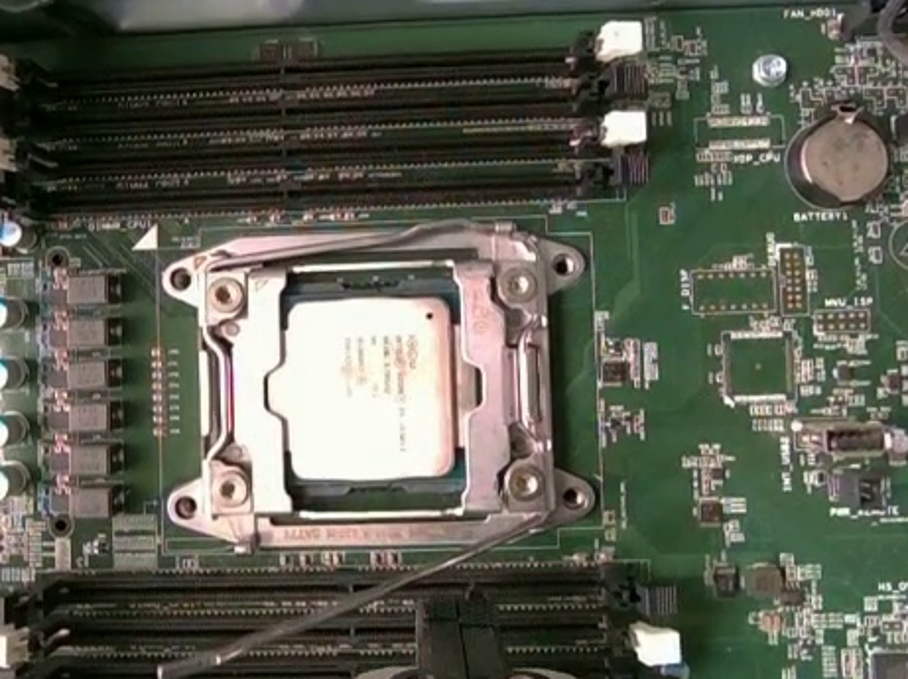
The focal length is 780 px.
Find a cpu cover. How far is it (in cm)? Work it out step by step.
Location: (513, 386)
Edge pixels: (200, 391), (549, 382)
Span in the image = √((549 - 200)² + (391 - 382)²) = 349 px
Real span ≈ 8.3 cm
Depth = focal length × real span / span in the image = 780 × 8.3 / 349 = 18.6 cm
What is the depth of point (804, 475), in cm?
18.5
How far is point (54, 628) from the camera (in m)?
0.184
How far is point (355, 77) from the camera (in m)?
0.192
